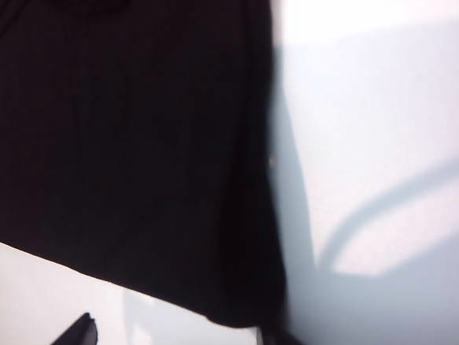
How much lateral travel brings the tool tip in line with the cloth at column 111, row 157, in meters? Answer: 0.036 to the left
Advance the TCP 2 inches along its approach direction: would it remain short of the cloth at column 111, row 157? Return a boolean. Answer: true
